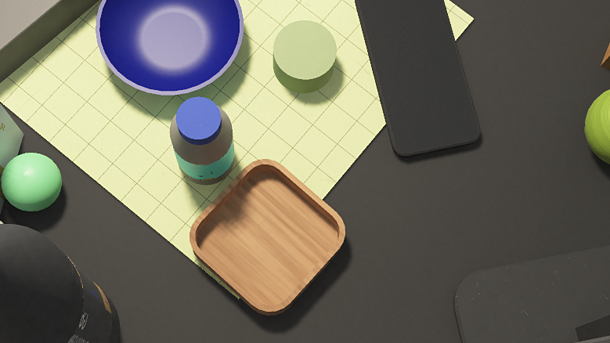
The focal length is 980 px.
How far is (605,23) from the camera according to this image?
79.1 cm

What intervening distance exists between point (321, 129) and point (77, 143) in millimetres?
186

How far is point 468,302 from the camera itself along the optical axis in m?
0.715

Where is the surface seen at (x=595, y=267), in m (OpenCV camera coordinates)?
(0.214, 0.071, 0.726)

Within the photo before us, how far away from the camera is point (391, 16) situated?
30.44 inches

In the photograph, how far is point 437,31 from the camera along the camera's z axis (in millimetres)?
771

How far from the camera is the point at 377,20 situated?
2.532 feet

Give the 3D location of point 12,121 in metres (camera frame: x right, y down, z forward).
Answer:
(-0.213, -0.036, 0.714)

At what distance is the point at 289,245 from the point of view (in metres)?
0.726

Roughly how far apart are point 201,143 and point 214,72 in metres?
0.099

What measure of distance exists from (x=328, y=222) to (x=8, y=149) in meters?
0.241

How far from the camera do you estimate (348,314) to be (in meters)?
0.719

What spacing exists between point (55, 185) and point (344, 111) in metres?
0.224

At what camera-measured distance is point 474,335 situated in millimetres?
709
